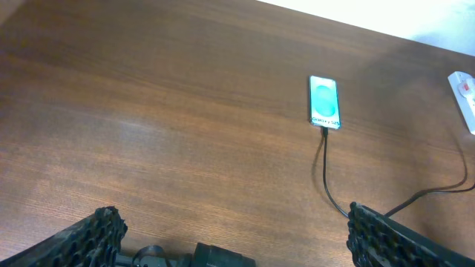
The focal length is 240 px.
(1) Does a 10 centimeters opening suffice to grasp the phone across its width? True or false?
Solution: true
